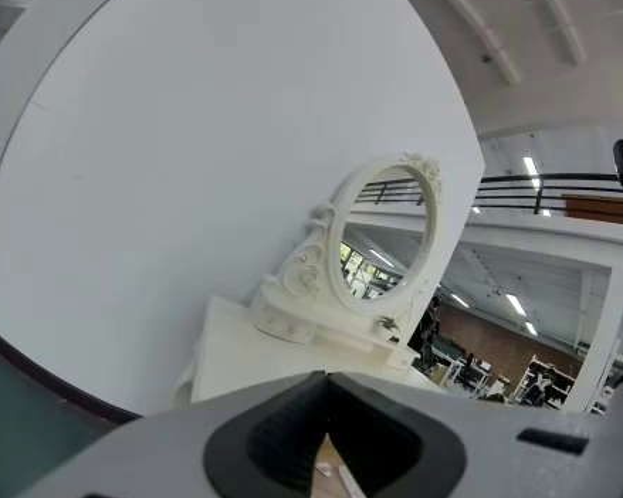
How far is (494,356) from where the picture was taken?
4067 millimetres

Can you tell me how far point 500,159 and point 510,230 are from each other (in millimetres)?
3343

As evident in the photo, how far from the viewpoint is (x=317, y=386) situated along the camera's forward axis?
92 mm

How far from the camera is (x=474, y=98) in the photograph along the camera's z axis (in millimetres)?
3548

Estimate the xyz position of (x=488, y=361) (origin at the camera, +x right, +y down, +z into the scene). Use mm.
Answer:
(4710, 2919, 4131)

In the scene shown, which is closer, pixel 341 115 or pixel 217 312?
pixel 217 312

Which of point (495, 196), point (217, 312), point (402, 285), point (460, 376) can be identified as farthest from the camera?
point (460, 376)

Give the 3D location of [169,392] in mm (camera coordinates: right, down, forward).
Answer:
(-528, 507, 603)

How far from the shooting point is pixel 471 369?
420.3 cm

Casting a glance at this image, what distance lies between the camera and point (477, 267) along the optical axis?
3652 millimetres

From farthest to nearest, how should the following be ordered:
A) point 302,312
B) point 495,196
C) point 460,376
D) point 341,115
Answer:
point 460,376 > point 495,196 > point 341,115 > point 302,312

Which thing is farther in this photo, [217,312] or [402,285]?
[402,285]

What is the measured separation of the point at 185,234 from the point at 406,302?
0.904 meters

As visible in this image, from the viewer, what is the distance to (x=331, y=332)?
64.5cm

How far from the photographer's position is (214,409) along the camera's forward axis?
0.066 m

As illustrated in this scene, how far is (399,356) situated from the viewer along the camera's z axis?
0.771 metres

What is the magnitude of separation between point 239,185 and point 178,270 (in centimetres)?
32.0

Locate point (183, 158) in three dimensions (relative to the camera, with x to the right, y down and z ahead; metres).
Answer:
(-0.376, -0.272, 0.566)

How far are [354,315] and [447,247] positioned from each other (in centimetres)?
65.9

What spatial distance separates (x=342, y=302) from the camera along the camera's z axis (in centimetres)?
76.0

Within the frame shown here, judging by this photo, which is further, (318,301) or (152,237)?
(318,301)

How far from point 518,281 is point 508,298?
82.7cm

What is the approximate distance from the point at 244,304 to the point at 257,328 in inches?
6.46
